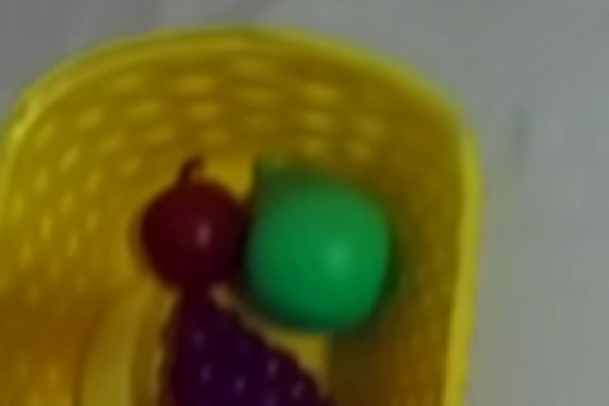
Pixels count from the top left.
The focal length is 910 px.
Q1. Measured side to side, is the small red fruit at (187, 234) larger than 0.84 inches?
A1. Yes.

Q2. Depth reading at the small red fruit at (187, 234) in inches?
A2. 15.6

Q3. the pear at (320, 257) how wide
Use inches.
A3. 2.6

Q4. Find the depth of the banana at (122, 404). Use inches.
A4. 15.7

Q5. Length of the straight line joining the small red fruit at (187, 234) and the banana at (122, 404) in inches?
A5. 3.3

